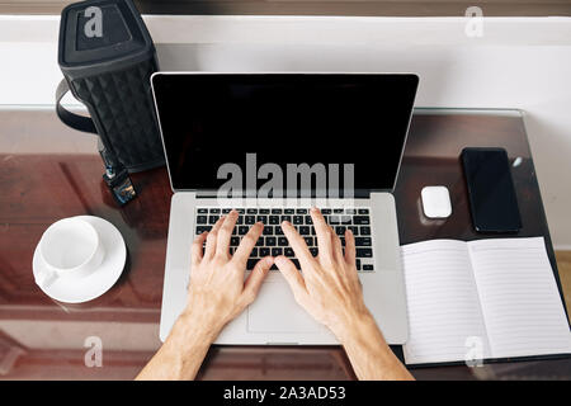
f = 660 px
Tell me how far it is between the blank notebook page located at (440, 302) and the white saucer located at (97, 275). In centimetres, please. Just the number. 50.5
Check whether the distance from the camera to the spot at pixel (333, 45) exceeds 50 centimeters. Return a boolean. True
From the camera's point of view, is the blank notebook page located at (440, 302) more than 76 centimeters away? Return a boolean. True
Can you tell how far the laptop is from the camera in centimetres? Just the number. 100.1
